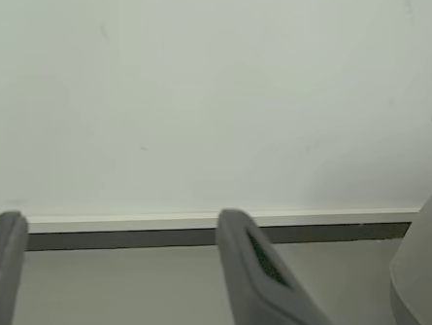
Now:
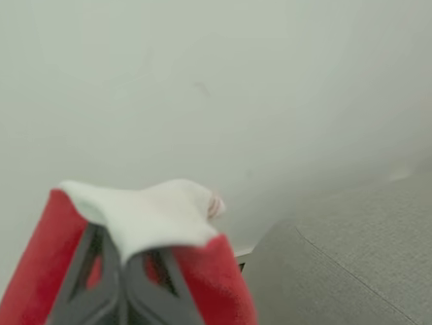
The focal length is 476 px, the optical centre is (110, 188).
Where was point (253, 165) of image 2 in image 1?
out of view
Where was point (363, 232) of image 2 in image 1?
out of view
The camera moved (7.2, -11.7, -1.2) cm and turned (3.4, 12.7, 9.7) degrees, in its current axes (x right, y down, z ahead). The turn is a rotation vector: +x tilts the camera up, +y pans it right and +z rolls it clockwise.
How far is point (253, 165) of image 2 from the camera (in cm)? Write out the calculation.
Match in image 1: out of view, so can't triangulate
Depth by eye ≈ 89.4 cm
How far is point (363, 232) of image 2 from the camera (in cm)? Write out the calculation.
Match in image 1: out of view, so can't triangulate
Depth by eye ≈ 58.7 cm
